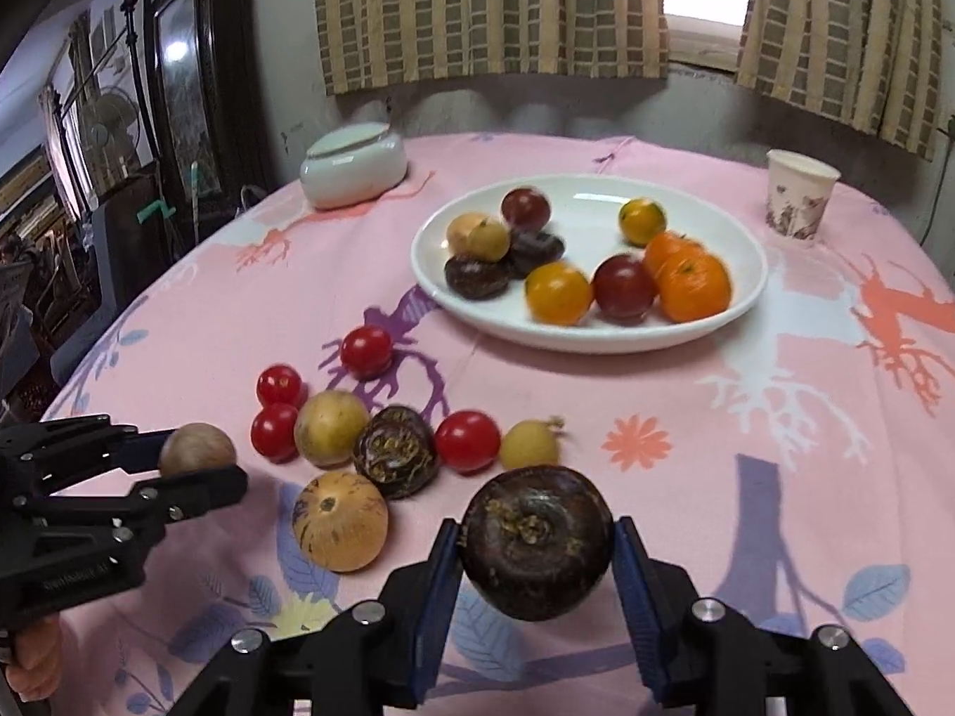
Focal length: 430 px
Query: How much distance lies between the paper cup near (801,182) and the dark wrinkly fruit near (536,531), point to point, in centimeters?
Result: About 37.7 cm.
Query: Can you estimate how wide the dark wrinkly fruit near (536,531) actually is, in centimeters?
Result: Roughly 4.0 cm.
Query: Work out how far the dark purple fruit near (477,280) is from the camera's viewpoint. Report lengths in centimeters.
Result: It's about 26.2 cm away.
